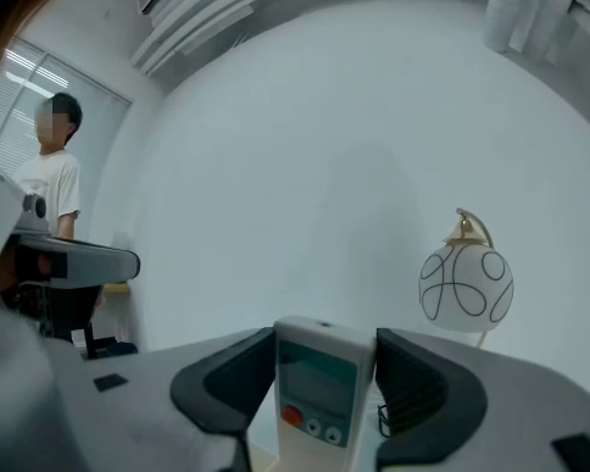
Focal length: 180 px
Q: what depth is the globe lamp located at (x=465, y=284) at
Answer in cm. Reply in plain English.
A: Looking through the camera, the globe lamp located at (x=465, y=284) is about 14.4 centimeters away.
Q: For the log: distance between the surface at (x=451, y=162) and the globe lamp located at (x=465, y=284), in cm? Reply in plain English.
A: The vector from the surface at (x=451, y=162) to the globe lamp located at (x=465, y=284) has a length of 40.0 centimeters.
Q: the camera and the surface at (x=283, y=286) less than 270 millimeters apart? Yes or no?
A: no
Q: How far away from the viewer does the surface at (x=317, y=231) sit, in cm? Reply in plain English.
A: The surface at (x=317, y=231) sits 51.0 centimeters from the camera.
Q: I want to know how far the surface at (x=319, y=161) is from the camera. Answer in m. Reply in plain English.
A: The surface at (x=319, y=161) has a depth from the camera of 0.542 meters.
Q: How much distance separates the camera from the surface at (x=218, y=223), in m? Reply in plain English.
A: Looking through the camera, the surface at (x=218, y=223) is about 0.706 meters away.
